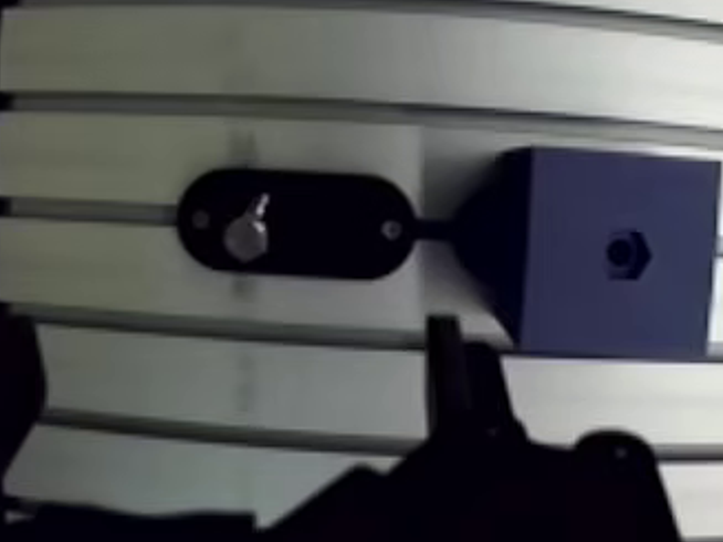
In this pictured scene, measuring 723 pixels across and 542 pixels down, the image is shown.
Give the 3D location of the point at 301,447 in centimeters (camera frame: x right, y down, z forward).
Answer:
(-2.8, 8.2, 38.8)

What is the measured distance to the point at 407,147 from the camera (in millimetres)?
368

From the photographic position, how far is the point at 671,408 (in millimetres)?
377

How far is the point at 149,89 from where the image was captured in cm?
36.8

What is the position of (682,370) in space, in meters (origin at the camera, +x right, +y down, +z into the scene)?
(0.149, 0.047, 0.375)

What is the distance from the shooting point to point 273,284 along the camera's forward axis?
0.376 m

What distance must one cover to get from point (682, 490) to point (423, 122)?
0.706ft

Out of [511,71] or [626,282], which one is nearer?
[626,282]

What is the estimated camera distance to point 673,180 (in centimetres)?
29.6

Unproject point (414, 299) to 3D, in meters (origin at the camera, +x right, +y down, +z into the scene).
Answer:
(0.023, 0.013, 0.375)

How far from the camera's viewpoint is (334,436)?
0.388 meters

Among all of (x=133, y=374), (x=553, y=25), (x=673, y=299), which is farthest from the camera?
(x=133, y=374)

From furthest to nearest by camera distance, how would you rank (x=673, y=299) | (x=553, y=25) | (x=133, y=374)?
(x=133, y=374) > (x=553, y=25) > (x=673, y=299)

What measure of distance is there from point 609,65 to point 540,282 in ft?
0.398

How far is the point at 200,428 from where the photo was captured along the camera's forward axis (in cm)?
39.0

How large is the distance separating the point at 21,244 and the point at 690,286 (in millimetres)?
295

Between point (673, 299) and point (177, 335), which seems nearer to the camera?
point (673, 299)

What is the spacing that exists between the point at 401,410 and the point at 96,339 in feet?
0.475

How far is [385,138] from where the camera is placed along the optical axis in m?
0.367

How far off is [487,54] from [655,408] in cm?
18.1

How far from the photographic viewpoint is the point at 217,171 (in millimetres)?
363

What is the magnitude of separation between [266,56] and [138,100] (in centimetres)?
6.3

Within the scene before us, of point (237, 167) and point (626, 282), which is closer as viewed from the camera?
point (626, 282)
